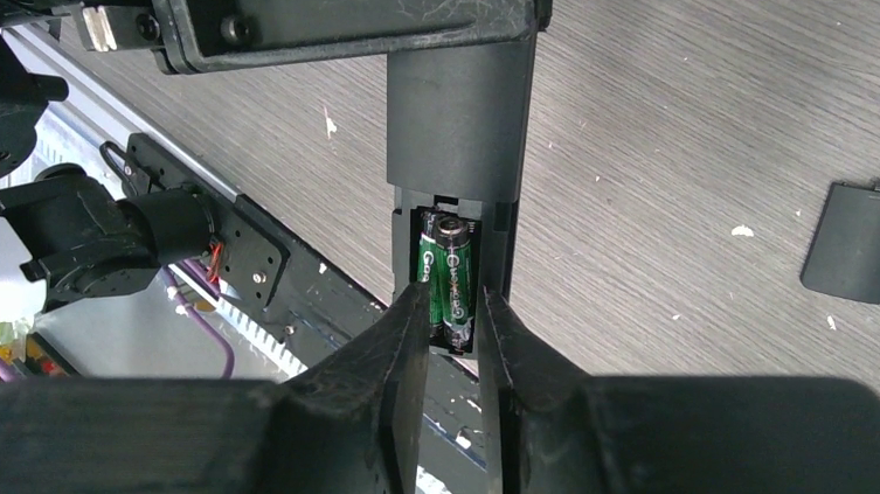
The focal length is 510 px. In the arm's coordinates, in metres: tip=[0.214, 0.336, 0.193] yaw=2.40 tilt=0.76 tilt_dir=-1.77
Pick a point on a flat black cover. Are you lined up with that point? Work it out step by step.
Flat black cover: at (864, 242)
Where the gripper would land, going straight down: (454, 292)
Offset right in the image ≈ 0.136 m
Offset up in the image ≈ -0.010 m (measured parallel to the ground, though from here the point appears above the landing spot)
Image right, in the arm's axes = (cos(yaw), sin(yaw)) = (cos(2.40), sin(2.40)) = (-0.737, 0.675)
Image up, in the arm's axes = (-sin(yaw), cos(yaw)) = (-0.675, -0.737)
Move = offset right × image right + offset up × image up = 0.136 × (-0.737, 0.675) + (-0.010) × (-0.675, -0.737) = (-0.093, 0.099) m
Target = tip + move = (0.214, 0.336) + (-0.093, 0.099) = (0.121, 0.435) m
Distance to move = √((-0.093)² + 0.099²) = 0.136 m
Lined up (within 0.02 m)? 0.136 ≥ 0.02, so no
